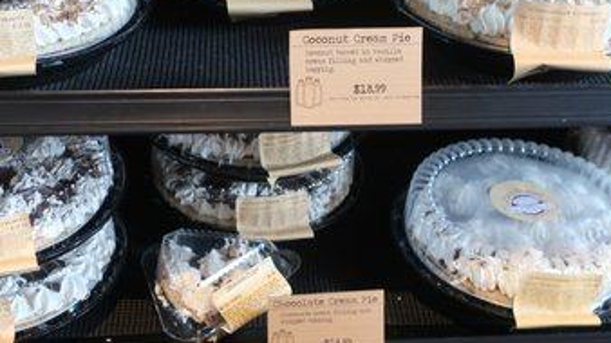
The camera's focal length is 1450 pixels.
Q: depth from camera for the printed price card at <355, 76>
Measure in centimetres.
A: Around 116cm.
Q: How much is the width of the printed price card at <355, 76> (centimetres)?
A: I'd put it at 10cm.
